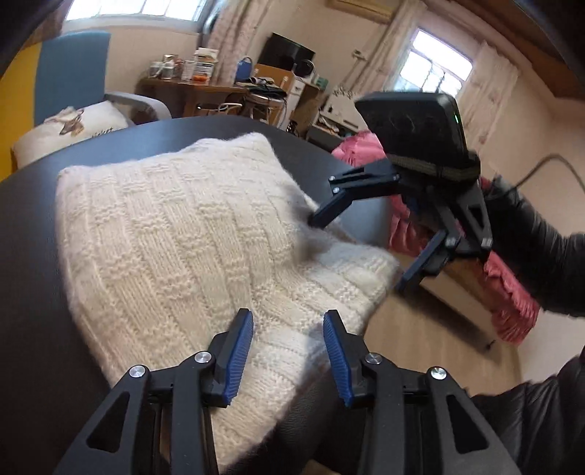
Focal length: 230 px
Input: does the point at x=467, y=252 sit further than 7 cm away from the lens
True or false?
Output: true
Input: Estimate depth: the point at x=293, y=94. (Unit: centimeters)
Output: 181.3 cm
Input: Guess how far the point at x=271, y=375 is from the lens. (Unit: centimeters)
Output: 10.2 cm
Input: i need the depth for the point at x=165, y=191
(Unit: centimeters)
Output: 11.0 cm
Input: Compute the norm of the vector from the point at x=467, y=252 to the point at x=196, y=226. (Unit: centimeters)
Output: 17.2 cm
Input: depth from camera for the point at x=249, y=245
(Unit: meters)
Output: 0.134 m
